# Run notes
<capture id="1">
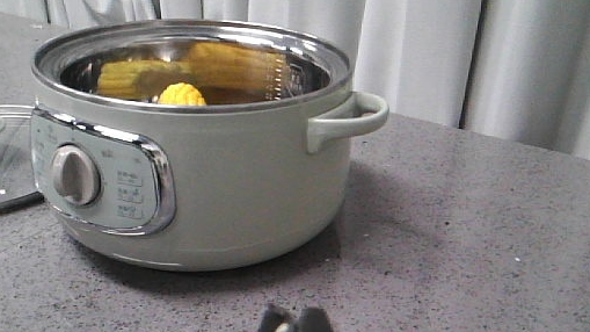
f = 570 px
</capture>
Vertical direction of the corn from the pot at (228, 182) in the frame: up
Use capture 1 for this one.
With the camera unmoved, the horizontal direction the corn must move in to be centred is right.
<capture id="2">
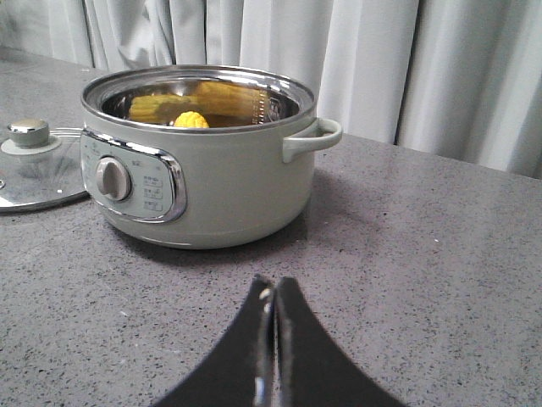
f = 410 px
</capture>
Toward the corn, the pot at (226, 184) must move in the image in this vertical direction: up.
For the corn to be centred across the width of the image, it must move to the right.
